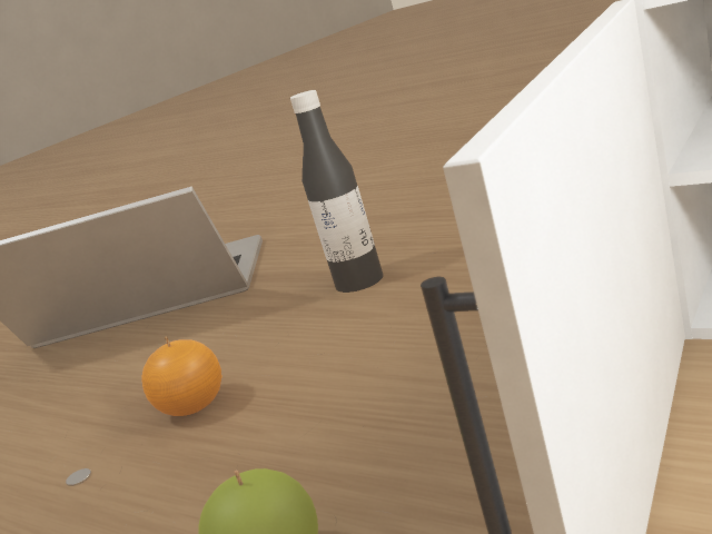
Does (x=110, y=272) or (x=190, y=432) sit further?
(x=110, y=272)

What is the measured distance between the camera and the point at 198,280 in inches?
39.78

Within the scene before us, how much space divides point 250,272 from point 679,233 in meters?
0.609

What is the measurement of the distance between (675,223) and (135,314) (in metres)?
0.694

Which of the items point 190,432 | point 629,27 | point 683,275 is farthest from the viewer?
point 190,432

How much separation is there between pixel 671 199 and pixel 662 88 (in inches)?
3.25

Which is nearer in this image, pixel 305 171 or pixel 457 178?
pixel 457 178

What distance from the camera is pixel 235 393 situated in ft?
2.548

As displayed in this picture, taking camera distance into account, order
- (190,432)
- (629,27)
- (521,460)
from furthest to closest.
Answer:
(190,432)
(629,27)
(521,460)

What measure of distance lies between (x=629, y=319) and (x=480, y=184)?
226mm

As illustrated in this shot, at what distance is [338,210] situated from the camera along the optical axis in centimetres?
89.9

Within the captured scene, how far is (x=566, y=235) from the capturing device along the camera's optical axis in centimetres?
36.0

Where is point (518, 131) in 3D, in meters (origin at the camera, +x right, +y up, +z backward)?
(0.064, 0.053, -0.311)

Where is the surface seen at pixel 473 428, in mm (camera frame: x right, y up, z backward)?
(52, -72, -356)

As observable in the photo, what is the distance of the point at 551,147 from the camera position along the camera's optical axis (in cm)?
34.8

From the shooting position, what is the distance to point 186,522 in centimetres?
60.0

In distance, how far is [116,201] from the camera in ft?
6.115

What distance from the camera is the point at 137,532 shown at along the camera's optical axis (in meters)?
0.606

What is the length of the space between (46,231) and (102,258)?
2.95 inches

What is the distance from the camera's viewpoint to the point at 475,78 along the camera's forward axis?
6.752 ft

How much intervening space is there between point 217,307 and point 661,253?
1.954ft

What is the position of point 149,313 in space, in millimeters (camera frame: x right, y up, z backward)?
(-271, -61, -1046)
